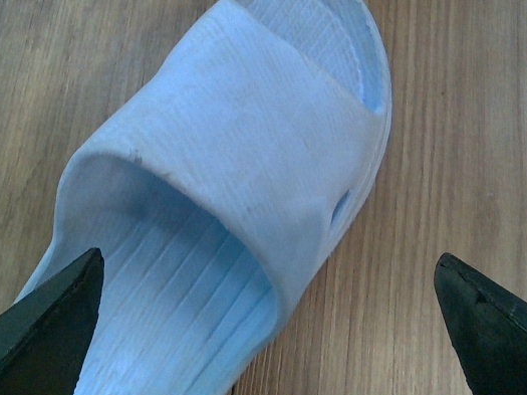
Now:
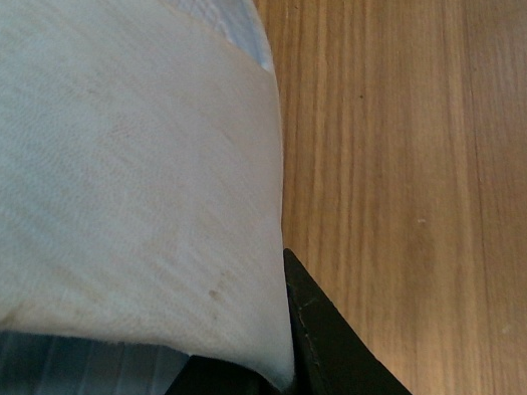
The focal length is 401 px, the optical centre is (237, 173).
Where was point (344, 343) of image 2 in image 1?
on the gripper
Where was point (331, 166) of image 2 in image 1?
[416, 148]
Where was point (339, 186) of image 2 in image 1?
[422, 164]
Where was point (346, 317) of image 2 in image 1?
[425, 264]
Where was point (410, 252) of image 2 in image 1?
[479, 219]
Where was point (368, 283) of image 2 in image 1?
[443, 240]
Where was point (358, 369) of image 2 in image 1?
on the gripper
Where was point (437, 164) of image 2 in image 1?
[505, 149]
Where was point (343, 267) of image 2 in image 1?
[423, 227]
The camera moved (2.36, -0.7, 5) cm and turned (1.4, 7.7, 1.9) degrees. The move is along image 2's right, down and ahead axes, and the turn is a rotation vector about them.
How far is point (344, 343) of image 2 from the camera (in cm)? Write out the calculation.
Same point in image 1: it moves with the camera, so can't triangulate
Depth ≈ 6.6 cm
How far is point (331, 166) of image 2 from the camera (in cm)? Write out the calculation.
Same point in image 1: (416, 148)
Lens distortion: small
Without the rotation = (416, 148) rotated by (-1.4, -7.7, -1.9) degrees = (354, 154)
Disparity in x = 354 - 331 = 23 px
Pixels from centre = 354 - 237 = 117 px
Depth = (focal length * move right - pixels from centre * move ahead) / disparity = (401 * 2.36 - 117 * 5) / 23 = (946.36 - 585) / 23 = 361.36 / 23 = 15.7 cm
